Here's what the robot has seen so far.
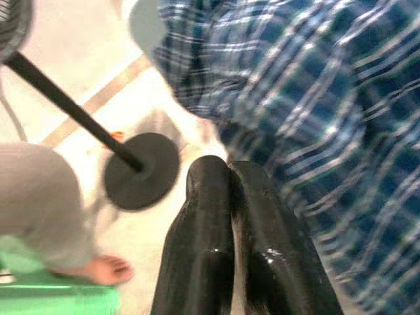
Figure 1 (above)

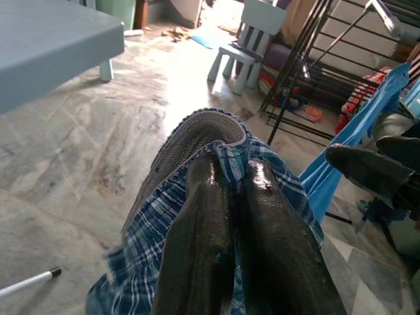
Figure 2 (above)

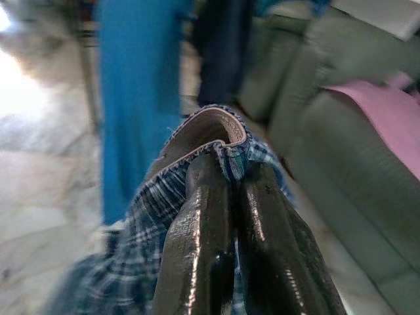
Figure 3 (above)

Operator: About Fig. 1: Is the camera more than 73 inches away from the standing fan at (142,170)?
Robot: no
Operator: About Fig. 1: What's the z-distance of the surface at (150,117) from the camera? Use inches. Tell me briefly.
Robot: Looks like 40 inches.
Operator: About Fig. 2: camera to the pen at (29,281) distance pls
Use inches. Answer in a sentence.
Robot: It's about 28 inches away.
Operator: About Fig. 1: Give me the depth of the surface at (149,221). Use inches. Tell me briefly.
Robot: Looks like 33 inches.
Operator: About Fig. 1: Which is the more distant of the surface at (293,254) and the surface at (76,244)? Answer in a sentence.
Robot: That would be the surface at (76,244).
